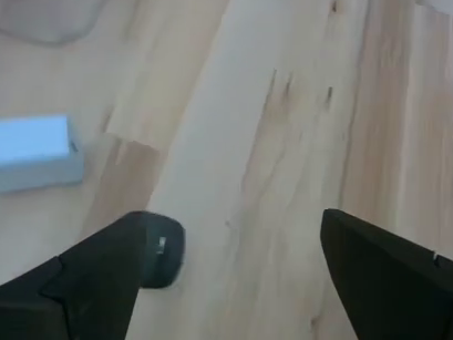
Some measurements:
Prompt: Please give the horizontal and the vertical move that line up the jaws with the white block @ (16,152). In mm, please.
Response: 92 millimetres to the left, 8 millimetres up

Prompt: How far does the TCP still need to travel forward to reach the level of the white block @ (16,152) (mm)?
Response: 49 millimetres

